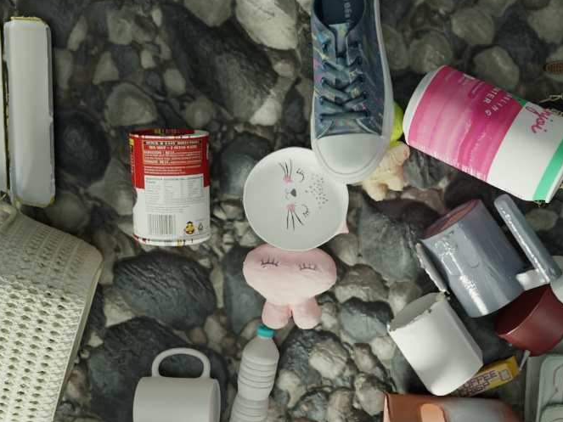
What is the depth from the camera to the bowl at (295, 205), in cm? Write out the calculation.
Edge pixels: (242, 198), (348, 198)
Actual size across the line of sight ~ 11.9 cm
Size in pixels = 348 - 242 = 106 px
Focal length ~ 780 px
Distance = focal length * actual size / size in pixels = 780 * 11.9 / 106 = 87.6 cm
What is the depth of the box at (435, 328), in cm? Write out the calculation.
Edge pixels: (415, 246), (482, 367)
Actual size across the line of sight ~ 15.6 cm
Size in pixels = sqrt((482 - 415)**2 + (367 - 246)**2) = 138 px
Distance = focal length * actual size / size in pixels = 780 * 15.6 / 138 = 88.2 cm
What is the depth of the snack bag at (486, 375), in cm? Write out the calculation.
Edge pixels: (449, 393), (519, 365)
Actual size across the line of sight ~ 9.0 cm
Size in pixels = sqrt((519 - 449)**2 + (393 - 365)**2) = 75 px
Distance = focal length * actual size / size in pixels = 780 * 9.0 / 75 = 93.6 cm
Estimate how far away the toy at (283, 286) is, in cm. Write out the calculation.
Edge pixels: (242, 273), (337, 273)
Actual size across the line of sight ~ 10.9 cm
Size in pixels = 337 - 242 = 95 px
Distance = focal length * actual size / size in pixels = 780 * 10.9 / 95 = 89.5 cm
